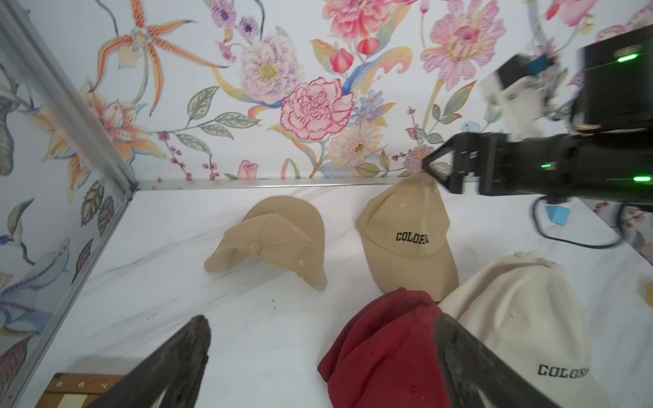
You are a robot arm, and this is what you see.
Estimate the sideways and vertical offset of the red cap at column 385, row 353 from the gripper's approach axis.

right by 0.067 metres; down by 0.163 metres

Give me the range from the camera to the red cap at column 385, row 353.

~0.247 metres

